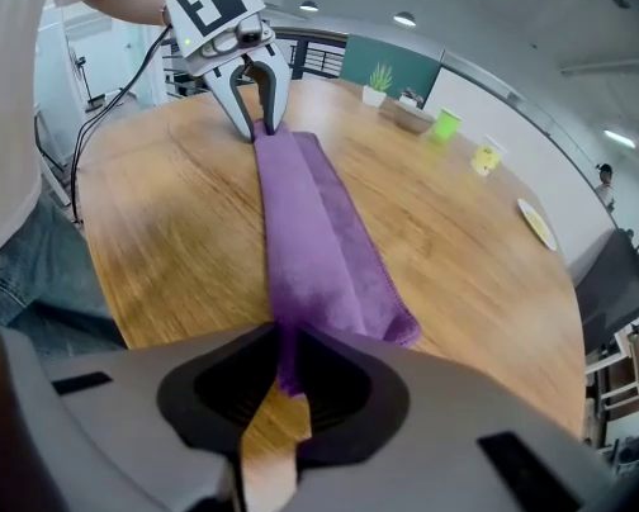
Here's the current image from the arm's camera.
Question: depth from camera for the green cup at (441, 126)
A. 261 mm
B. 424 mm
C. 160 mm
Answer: B.

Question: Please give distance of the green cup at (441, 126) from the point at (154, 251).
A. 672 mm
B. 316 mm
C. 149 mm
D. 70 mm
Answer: A.

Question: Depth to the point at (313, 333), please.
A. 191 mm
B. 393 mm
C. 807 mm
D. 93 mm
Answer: D.

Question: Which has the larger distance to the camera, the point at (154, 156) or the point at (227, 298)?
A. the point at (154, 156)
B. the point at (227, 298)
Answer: A.

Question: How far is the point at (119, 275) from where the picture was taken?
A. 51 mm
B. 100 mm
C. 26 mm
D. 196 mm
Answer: B.

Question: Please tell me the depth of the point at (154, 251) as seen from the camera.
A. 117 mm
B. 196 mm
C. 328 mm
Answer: A.

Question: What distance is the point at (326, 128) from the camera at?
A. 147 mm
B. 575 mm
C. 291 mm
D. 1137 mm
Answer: C.

